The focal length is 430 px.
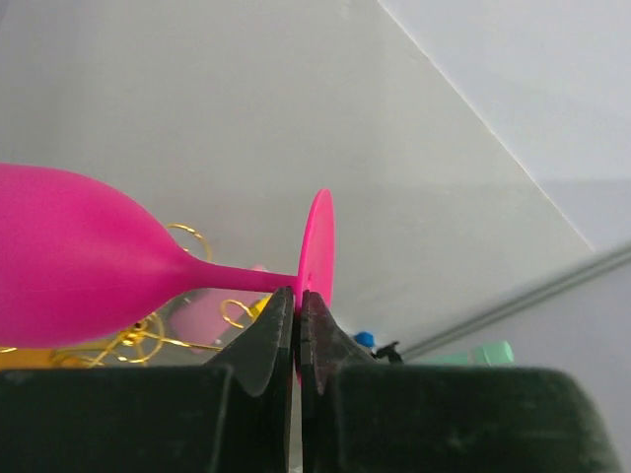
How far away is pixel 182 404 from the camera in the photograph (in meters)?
0.032

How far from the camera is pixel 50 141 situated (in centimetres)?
64.1

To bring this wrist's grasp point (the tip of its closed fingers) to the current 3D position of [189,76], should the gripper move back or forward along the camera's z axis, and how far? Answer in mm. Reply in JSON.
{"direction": "forward", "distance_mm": 438}

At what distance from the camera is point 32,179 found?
0.501ft

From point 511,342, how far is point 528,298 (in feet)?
0.387

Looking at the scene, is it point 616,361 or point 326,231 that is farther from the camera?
point 616,361

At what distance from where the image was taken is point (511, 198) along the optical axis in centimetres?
82.6

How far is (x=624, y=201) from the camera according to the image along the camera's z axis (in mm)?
854

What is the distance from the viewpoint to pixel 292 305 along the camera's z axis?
11.6 centimetres

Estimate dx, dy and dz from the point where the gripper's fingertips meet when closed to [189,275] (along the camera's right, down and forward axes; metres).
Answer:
(-0.039, -0.004, 0.009)

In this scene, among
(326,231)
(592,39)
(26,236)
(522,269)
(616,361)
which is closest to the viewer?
(26,236)

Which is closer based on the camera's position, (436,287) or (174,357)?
(174,357)

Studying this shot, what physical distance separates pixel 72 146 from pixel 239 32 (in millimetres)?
325

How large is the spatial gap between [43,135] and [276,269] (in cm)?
49.7

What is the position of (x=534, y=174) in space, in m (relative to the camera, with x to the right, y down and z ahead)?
(0.399, -0.112, 0.785)

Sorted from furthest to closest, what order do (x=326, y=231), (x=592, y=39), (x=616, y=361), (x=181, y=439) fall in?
(x=616, y=361), (x=592, y=39), (x=326, y=231), (x=181, y=439)

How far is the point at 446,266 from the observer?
97.0 cm

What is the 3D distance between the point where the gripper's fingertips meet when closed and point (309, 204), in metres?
0.648

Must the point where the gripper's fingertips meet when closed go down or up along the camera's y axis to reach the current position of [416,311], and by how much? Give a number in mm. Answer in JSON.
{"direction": "down", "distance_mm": 176}

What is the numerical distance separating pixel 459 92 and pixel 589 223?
46.9 cm

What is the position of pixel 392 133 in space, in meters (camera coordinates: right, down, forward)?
(0.124, -0.166, 0.691)

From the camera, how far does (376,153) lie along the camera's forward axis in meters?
0.719

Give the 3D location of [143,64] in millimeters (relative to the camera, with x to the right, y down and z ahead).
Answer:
(-234, -234, 569)

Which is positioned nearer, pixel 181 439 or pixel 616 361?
pixel 181 439

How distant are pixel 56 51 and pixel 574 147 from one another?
2.680ft

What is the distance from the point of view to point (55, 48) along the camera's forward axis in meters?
0.541

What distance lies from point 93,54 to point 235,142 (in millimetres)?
227
